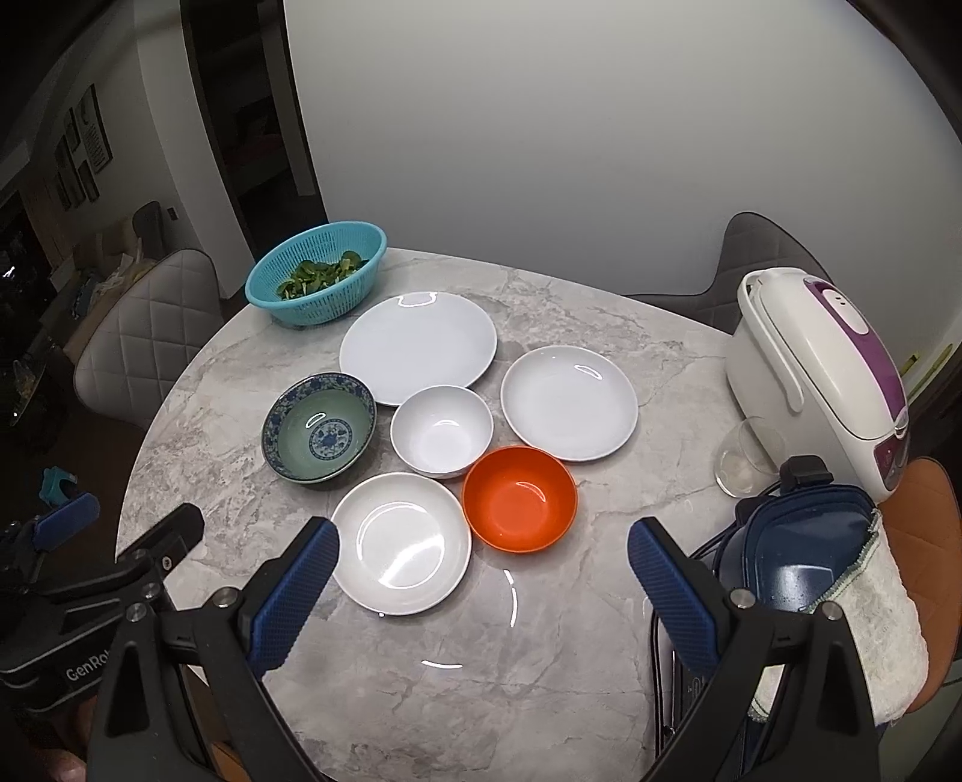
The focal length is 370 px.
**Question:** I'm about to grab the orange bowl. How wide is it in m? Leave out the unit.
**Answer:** 0.114

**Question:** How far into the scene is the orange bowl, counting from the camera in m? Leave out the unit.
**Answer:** 0.382

